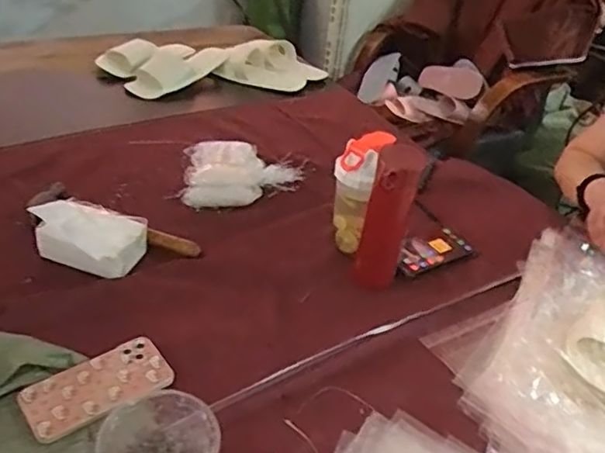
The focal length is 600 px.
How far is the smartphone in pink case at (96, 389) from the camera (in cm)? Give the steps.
Opposite edges: (26, 421), (161, 356)
Actual span ≈ 17.8 cm
Span in pixels = √((161 - 26)² + (421 - 356)²) = 150 px
Distance = focal length · actual span / span in pixels = 600 · 17.8 / 150 = 71.2 cm
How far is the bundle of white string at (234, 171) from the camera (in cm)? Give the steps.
Opposite edges: (184, 179), (303, 172)
Actual span ≈ 21.5 cm
Span in pixels = √((303 - 184)² + (179 - 172)²) = 119 px
Distance = focal length · actual span / span in pixels = 600 · 21.5 / 119 = 108.4 cm
